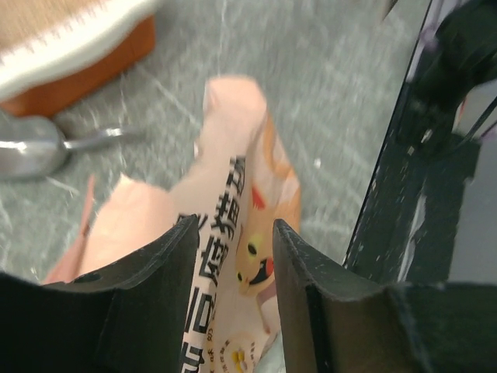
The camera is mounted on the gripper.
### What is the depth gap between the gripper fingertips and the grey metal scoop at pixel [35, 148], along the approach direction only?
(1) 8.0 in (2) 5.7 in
1

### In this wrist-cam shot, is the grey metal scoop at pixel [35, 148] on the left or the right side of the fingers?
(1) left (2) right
1

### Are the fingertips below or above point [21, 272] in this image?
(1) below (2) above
2

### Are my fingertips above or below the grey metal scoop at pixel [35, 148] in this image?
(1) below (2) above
1

